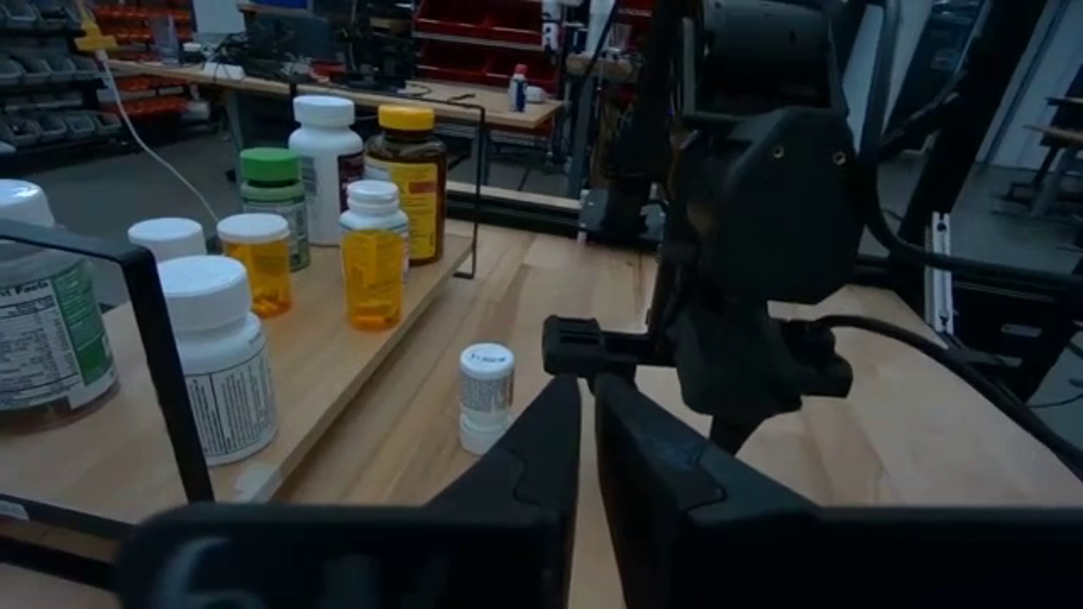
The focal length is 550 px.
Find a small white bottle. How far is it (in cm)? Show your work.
Location: (486, 395)
Opposite edges: (459, 398), (511, 398)
Size in the image = 511 - 459 = 52 px
Real size ≈ 3.3 cm
Depth = focal length × real size / size in the image = 550 × 3.3 / 52 = 34.9 cm
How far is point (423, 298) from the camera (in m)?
0.46
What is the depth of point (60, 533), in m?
0.25
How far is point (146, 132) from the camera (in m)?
3.56
